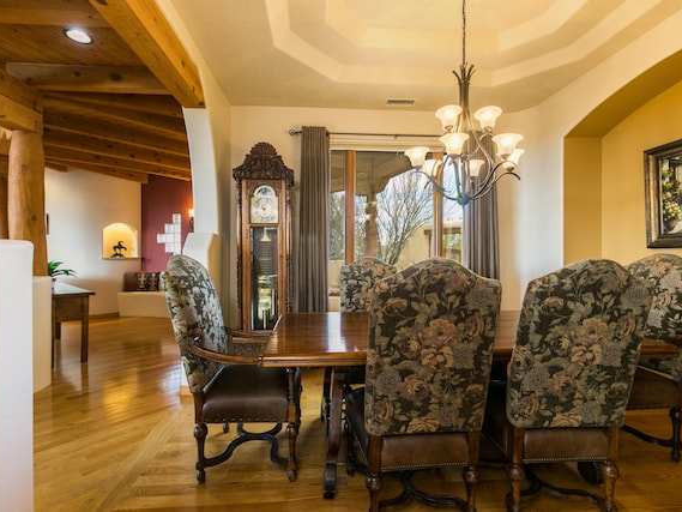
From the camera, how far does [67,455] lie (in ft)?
6.63

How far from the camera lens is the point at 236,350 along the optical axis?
2564 millimetres

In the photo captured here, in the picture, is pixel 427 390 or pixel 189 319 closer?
pixel 427 390

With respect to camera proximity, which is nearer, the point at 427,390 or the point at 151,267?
the point at 427,390

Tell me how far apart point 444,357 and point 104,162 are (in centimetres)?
666

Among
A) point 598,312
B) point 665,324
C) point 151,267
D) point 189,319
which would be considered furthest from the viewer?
point 151,267

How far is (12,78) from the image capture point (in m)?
3.09

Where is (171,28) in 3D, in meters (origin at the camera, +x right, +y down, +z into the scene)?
(-1.04, -1.40, 2.17)

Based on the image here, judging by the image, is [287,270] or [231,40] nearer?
[231,40]

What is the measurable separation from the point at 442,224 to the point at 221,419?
3.00 meters

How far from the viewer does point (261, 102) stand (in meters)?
3.56

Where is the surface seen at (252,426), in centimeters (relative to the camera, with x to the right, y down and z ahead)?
(-62, 119, 247)

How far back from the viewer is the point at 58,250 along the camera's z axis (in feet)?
20.4

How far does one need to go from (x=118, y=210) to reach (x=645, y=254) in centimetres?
791

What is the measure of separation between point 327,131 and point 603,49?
2.37 meters

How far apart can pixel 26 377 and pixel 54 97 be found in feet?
13.0

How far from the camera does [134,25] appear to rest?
1786 millimetres

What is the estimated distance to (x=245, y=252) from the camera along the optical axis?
3221 millimetres

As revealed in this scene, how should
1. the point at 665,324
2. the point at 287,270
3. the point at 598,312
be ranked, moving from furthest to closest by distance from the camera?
1. the point at 287,270
2. the point at 665,324
3. the point at 598,312

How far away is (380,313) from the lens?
123cm

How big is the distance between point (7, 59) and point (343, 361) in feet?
12.8

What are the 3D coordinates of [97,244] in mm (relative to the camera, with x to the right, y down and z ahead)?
(-4508, -219, 6532)

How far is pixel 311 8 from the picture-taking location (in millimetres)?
2427
